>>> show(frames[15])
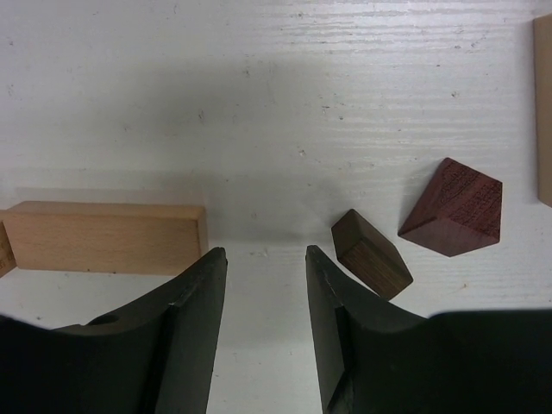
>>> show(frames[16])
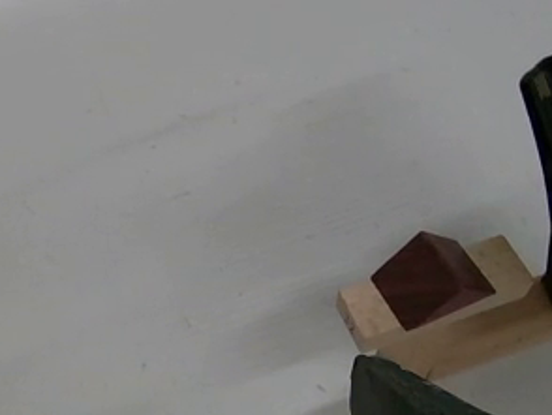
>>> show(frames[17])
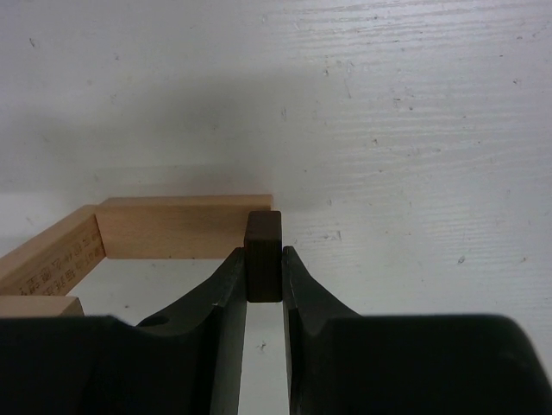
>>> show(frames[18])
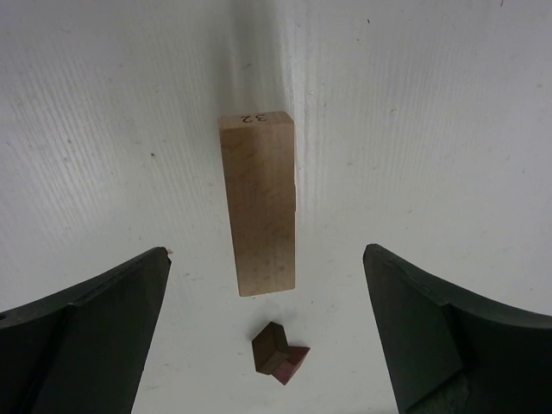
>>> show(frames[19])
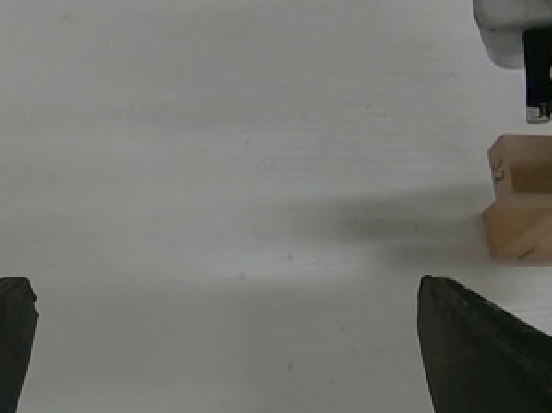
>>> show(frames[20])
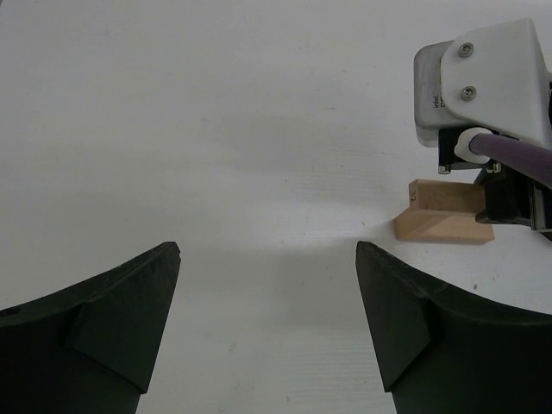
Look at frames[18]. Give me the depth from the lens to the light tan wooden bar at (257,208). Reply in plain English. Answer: Somewhere near 124 mm.
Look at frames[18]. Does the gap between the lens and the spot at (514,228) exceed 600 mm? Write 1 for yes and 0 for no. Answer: 0
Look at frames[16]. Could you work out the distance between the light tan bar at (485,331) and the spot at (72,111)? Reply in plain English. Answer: It comes to 294 mm.
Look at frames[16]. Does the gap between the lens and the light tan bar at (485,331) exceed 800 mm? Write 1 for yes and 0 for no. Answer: 0
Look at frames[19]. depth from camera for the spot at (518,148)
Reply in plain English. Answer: About 275 mm.
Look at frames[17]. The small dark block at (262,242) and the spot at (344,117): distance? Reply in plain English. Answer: The distance is about 71 mm.
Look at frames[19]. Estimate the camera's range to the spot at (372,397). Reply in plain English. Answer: 319 mm, roughly.
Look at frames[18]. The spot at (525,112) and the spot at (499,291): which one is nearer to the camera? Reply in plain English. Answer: The spot at (525,112) sits closer.
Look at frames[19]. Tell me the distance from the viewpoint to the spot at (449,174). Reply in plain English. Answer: 368 mm, roughly.
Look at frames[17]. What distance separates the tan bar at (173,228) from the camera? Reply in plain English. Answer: Close to 170 mm.
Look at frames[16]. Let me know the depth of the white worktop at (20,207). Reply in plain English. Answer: It's about 444 mm away.
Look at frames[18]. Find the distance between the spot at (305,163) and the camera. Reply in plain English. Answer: The spot at (305,163) sits about 217 mm away.
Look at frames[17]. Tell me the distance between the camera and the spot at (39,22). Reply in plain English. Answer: Approximately 150 mm.
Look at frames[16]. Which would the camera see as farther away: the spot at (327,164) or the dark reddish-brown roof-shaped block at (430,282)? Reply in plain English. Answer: The spot at (327,164) is the farther one.
